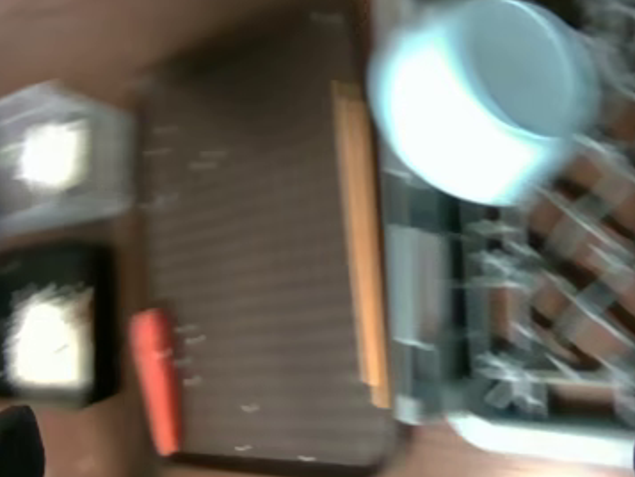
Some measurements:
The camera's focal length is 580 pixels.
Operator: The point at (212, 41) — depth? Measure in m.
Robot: 0.571
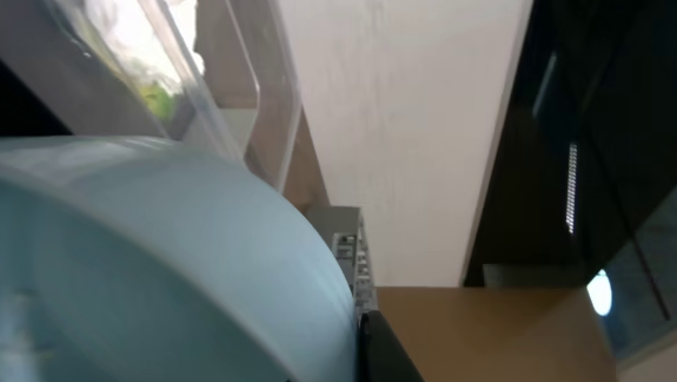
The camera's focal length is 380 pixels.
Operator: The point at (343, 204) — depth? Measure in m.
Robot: 0.929
